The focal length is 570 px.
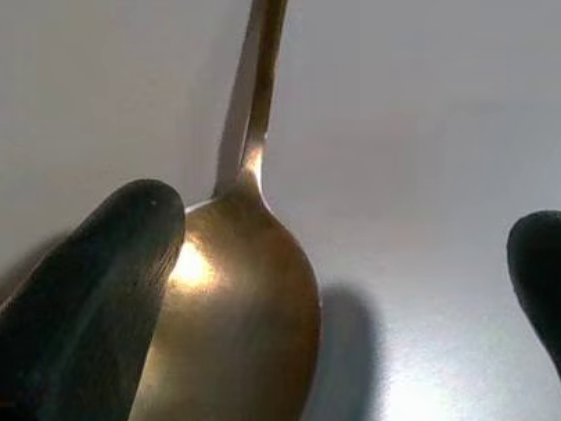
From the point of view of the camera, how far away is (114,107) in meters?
0.141

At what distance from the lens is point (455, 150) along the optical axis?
0.163 m

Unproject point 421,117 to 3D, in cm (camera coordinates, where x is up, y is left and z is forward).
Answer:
(2.8, -4.2, 16.4)

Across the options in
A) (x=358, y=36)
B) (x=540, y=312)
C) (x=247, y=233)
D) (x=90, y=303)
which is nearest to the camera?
(x=90, y=303)

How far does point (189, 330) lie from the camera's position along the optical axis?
0.375ft

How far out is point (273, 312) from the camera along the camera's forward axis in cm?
12.0

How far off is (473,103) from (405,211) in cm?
4.9

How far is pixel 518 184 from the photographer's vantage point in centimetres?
16.4

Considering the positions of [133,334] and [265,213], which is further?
[265,213]

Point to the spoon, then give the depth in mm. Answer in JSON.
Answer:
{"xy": [223, 367], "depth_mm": 114}

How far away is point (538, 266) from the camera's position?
9.1cm

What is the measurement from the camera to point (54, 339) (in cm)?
6.3

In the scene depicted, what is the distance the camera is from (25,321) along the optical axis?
0.065m

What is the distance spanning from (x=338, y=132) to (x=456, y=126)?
0.039 m

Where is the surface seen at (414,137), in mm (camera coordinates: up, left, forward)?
(21, -39, 161)

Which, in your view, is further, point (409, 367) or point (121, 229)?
point (409, 367)

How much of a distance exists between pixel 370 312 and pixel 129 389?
0.070 metres

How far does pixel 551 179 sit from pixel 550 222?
0.283 ft
